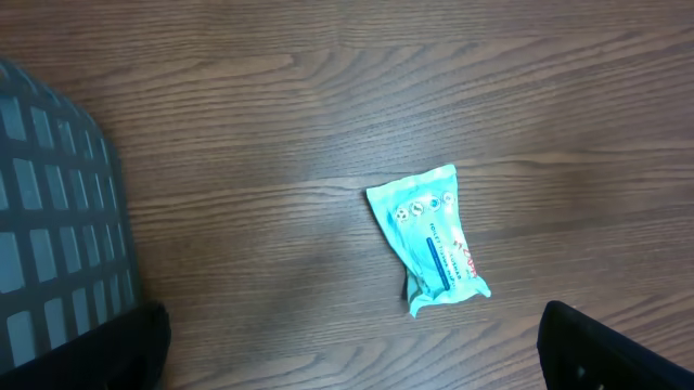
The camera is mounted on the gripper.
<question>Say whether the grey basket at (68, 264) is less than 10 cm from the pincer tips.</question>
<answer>No</answer>
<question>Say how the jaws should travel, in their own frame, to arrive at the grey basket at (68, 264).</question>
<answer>It's 16.2 cm to the left, 5.3 cm down and 9.3 cm forward.</answer>
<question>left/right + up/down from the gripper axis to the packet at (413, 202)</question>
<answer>The in-plane displacement from the gripper axis to the packet at (413, 202) amounts to 6.0 cm to the right and 7.6 cm down.</answer>
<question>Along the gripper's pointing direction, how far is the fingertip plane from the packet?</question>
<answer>22.0 cm more.</answer>
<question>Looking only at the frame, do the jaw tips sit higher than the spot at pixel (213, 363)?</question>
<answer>Yes.</answer>
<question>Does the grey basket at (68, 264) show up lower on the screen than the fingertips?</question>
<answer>No.</answer>
